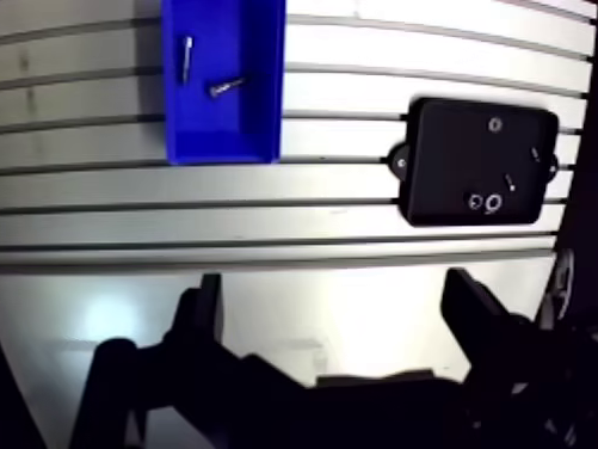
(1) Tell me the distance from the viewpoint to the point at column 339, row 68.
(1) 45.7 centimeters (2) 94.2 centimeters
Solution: (1) 45.7 centimeters
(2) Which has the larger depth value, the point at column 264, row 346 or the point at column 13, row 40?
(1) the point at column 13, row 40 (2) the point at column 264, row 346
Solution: (2) the point at column 264, row 346
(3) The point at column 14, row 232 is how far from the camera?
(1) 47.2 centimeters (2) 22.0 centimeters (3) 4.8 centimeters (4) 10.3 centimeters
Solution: (1) 47.2 centimeters
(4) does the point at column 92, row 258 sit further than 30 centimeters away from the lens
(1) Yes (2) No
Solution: (1) Yes
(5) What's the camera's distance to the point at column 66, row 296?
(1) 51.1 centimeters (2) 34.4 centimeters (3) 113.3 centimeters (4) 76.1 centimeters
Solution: (1) 51.1 centimeters
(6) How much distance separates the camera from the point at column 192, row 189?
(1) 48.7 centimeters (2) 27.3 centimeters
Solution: (1) 48.7 centimeters
